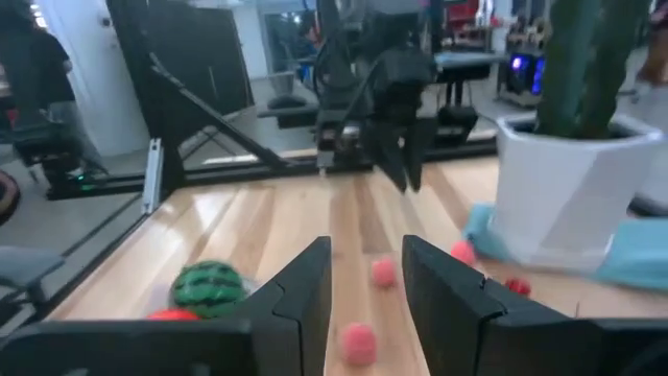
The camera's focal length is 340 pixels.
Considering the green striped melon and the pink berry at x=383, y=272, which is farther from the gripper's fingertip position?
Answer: the pink berry
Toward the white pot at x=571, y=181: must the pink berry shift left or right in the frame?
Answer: right
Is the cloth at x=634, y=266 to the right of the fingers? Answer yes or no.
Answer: yes
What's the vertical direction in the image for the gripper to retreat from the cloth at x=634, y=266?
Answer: up
